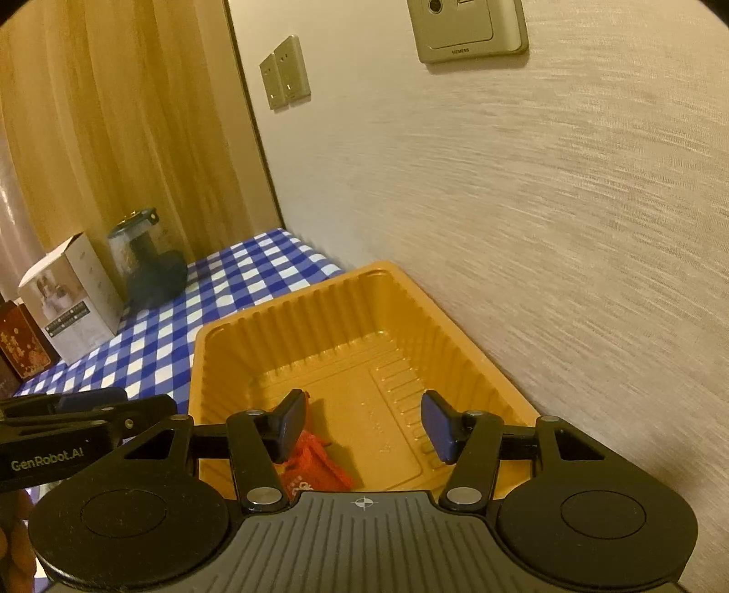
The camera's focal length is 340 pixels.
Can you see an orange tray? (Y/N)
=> Y
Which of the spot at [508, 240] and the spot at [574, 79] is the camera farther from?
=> The spot at [508, 240]
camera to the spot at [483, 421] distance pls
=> 3.5 in
